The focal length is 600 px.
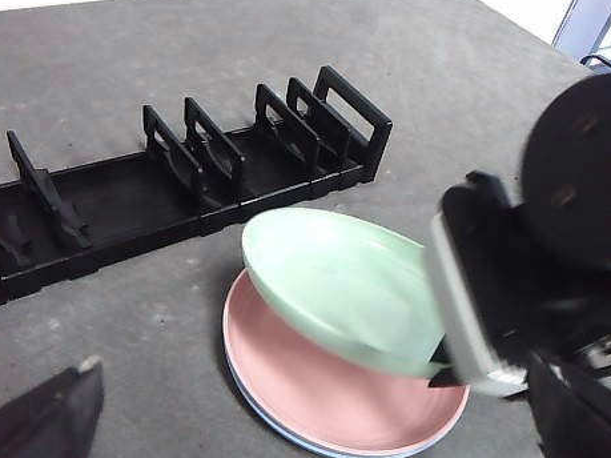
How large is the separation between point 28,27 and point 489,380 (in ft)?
2.41

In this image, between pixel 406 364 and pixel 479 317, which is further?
pixel 406 364

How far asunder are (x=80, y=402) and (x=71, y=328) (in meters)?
0.39

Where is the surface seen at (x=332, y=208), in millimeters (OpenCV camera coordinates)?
(28, -22, 632)

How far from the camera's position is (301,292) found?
0.42 meters

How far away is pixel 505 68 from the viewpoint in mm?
956

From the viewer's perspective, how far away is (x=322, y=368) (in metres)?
0.48

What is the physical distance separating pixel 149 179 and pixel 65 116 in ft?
0.45

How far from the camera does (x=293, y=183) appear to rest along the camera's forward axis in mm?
635

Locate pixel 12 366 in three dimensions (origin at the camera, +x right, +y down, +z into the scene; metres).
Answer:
(-0.209, 0.098, 0.438)

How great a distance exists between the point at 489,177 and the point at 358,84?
576 mm

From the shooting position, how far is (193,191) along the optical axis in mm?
556

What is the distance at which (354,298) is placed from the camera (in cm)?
43.3

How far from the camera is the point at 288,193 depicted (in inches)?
23.95

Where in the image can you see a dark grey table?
(148, 348)

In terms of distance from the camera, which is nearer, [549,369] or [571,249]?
[549,369]

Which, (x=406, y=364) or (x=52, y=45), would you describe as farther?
(x=52, y=45)

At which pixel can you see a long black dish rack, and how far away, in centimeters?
[153, 187], 59.1 centimeters

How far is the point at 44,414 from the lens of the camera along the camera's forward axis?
10.0cm
